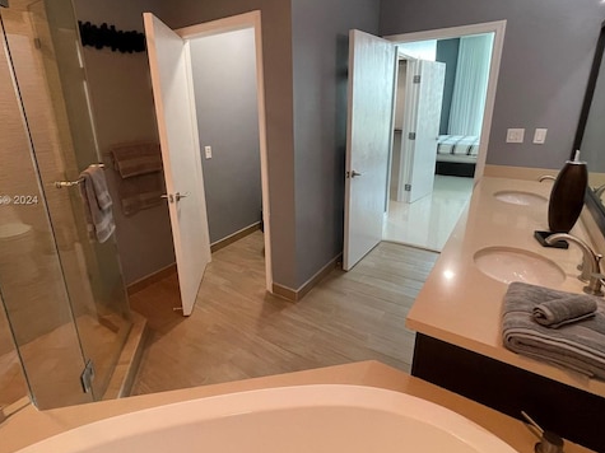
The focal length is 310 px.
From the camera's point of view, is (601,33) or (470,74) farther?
(470,74)

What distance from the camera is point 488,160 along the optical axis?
2728 millimetres

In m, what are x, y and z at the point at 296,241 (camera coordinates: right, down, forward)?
(-0.06, 0.09, 2.31)

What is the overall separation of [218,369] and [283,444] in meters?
1.00

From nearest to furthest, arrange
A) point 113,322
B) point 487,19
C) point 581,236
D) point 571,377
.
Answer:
1. point 571,377
2. point 581,236
3. point 113,322
4. point 487,19

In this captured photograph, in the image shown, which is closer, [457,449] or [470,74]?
[457,449]

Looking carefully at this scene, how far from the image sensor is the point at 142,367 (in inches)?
73.7

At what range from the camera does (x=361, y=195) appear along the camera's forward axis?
279 centimetres

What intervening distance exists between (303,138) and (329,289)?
123 cm

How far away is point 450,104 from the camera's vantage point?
6.70 meters

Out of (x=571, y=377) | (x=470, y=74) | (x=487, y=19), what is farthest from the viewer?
(x=470, y=74)

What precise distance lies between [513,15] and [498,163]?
1121 millimetres

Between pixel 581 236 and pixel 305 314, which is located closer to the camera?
pixel 581 236

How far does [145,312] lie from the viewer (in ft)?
7.63

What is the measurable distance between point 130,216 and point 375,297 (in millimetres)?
2035

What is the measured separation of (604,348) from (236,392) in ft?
3.10

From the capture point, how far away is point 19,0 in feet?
4.90

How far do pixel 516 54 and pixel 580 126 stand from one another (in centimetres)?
71

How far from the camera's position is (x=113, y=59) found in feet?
6.69

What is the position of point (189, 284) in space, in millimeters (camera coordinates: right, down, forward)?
(-837, 409, 2264)

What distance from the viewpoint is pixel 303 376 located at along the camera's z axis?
1.13 metres

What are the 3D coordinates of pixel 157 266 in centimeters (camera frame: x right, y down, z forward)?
(-130, 34, 272)

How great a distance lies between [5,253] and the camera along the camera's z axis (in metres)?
1.57
